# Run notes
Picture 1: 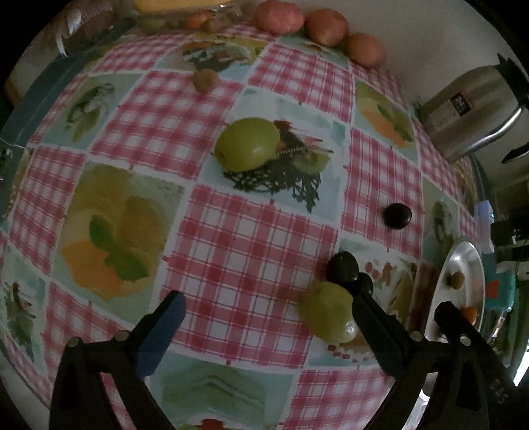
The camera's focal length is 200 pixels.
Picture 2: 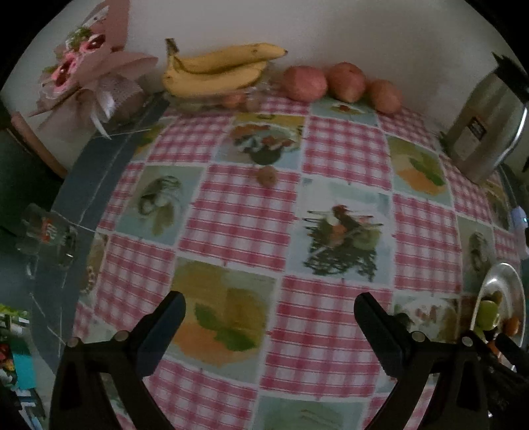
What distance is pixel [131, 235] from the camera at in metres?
Roughly 0.229 m.

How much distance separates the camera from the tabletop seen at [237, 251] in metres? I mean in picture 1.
Close to 0.146 m.

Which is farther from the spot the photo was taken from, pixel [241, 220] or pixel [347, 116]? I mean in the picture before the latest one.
Pixel [347, 116], by depth.

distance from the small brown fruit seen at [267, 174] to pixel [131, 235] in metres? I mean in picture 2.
Around 0.197 m, point to point.

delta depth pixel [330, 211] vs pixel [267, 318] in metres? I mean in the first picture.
0.025 m behind.

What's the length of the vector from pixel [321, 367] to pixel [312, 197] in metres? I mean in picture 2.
0.185 m

